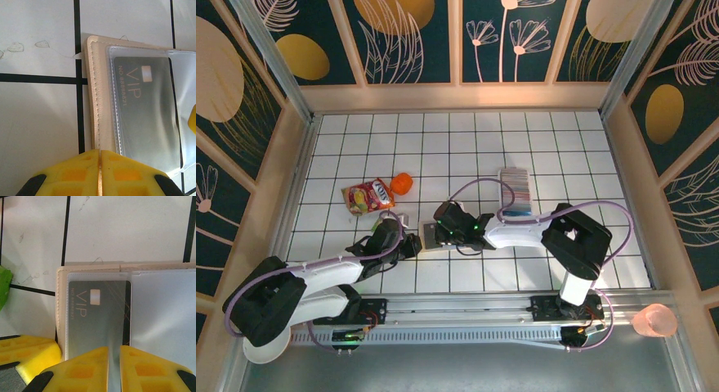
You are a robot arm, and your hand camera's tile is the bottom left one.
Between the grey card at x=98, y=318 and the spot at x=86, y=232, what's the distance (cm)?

Roughly 7.0 cm.

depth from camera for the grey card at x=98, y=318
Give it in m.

Roughly 0.119 m.

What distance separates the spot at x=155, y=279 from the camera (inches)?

Roughly 3.9 in.

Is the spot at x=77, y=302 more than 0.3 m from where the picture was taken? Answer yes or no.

No.

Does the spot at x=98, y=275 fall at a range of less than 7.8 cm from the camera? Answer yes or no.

No.

